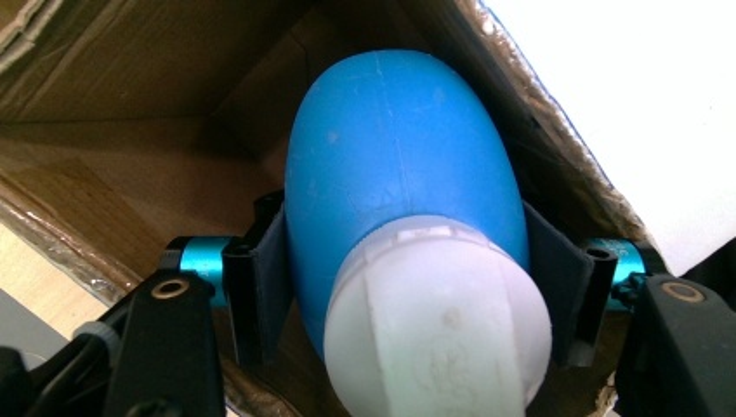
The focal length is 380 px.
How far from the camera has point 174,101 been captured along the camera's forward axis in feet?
0.534

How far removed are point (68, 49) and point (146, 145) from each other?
0.057 m

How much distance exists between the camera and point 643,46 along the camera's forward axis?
0.228 meters

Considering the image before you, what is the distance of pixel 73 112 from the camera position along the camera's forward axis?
0.342 feet

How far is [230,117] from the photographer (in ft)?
0.760

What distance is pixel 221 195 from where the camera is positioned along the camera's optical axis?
157 mm

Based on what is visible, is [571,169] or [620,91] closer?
[571,169]

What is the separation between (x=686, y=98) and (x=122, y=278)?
310mm

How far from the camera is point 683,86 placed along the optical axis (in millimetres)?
234

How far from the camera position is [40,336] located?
0.937ft

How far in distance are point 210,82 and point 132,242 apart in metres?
0.116

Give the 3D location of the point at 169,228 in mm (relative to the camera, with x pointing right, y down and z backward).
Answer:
(-59, 6, -111)

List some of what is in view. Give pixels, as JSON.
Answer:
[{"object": "blue bulb", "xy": [400, 148]}]

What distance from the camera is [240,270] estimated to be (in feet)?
0.218

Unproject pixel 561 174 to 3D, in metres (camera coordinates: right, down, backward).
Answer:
(0.043, -0.008, -0.084)

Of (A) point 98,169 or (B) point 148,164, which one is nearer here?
(A) point 98,169

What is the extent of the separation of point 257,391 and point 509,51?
0.292ft

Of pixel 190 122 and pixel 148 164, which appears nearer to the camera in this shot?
pixel 148 164
